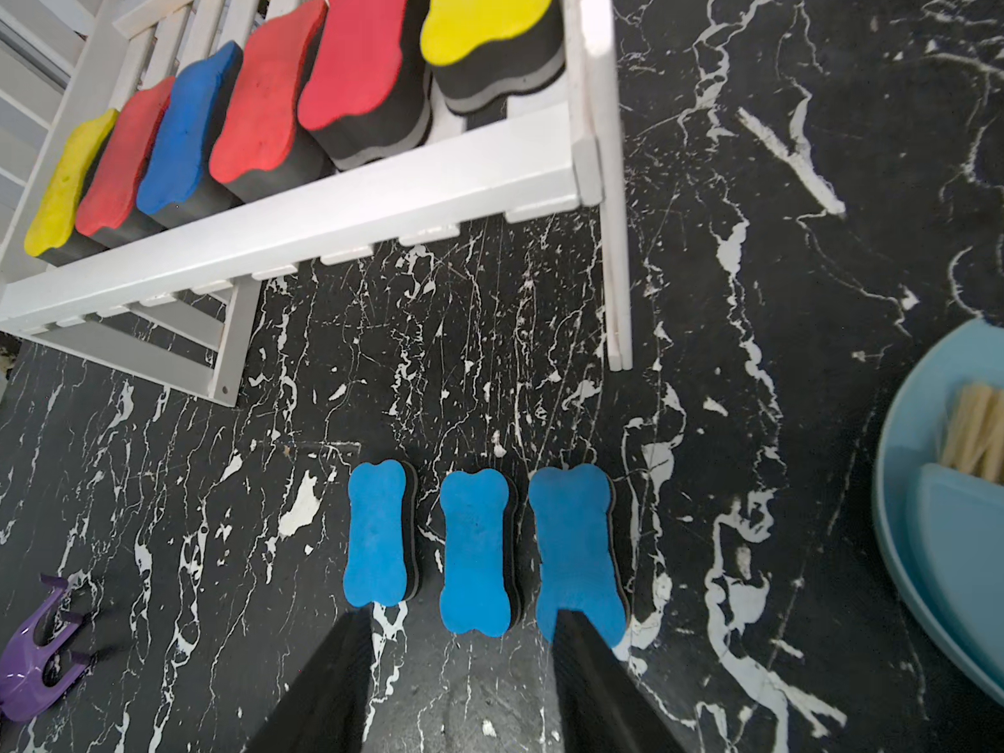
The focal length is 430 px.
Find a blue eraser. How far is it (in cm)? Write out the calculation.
Position in the image: (475, 495)
Edge pixels: (445, 553), (510, 552)
Apparent size = √((510 − 445)² + (553 − 552)²) = 65 px
Real size ≈ 3.3 cm
Distance from the camera = focal length × real size ÷ apparent size = 430 × 3.3 ÷ 65 = 21.8 cm
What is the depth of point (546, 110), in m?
0.109
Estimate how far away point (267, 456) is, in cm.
30.6
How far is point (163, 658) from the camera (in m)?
0.291
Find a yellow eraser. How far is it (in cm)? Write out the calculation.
Position in the image: (49, 232)
Edge pixels: (39, 256), (100, 116)
Apparent size = √((100 − 39)² + (256 − 116)²) = 153 px
Real size ≈ 6.9 cm
Distance from the camera = focal length × real size ÷ apparent size = 430 × 6.9 ÷ 153 = 19.4 cm
